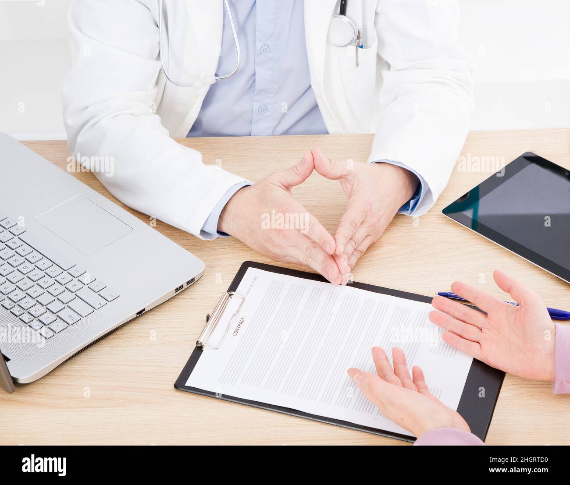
* **nearer of the white paper and point (46, 178):** the white paper
* **the metal clip depth (from camera):** 87.2 cm
* **range the metal clip at (216, 319) to the black clipboard at (468, 402):** 27.5 cm
* **greater camera distance (point (291, 219), the black clipboard at (468, 402)):** point (291, 219)
* **line length point (291, 219) to the white paper at (323, 347):** 16.7 cm
* **point (207, 343) depth value:** 85.4 cm
